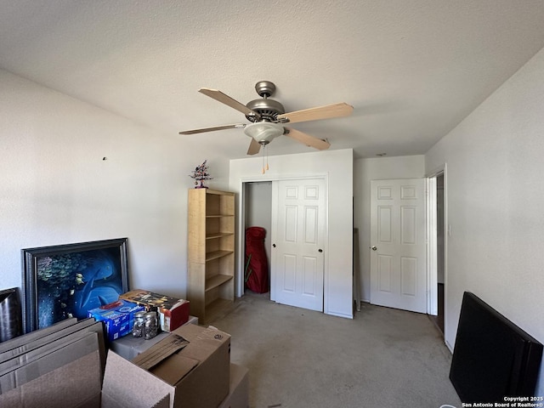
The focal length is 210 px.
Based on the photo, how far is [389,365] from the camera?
2111mm

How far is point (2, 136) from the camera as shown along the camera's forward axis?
143cm

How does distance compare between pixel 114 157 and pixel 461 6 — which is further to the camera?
pixel 114 157

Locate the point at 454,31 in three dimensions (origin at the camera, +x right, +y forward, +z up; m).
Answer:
(0.87, 1.03, 0.83)

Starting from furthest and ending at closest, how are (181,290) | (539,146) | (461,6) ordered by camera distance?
(181,290)
(539,146)
(461,6)

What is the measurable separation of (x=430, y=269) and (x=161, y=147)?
4013 millimetres

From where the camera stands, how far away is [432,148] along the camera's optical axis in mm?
2881

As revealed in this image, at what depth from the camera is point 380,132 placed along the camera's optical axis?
2.36 meters

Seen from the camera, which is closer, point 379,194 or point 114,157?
point 114,157

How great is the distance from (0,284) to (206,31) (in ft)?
6.65

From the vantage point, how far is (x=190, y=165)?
117 inches

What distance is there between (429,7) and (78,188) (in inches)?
101

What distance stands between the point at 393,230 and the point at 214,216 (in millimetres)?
2763

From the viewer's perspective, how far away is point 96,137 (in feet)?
6.32

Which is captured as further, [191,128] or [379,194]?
[379,194]

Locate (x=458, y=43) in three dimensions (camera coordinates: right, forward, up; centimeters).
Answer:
(96, 110, 82)

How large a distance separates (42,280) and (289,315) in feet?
8.76

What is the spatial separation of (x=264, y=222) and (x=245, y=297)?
141cm

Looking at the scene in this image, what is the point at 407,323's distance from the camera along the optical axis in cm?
290

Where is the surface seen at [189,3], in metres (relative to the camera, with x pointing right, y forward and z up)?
(-0.36, 0.93, 0.87)

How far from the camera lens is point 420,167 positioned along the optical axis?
3.31 metres

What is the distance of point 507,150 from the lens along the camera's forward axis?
55.2 inches

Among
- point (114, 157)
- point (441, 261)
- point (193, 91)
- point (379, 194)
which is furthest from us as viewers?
point (441, 261)
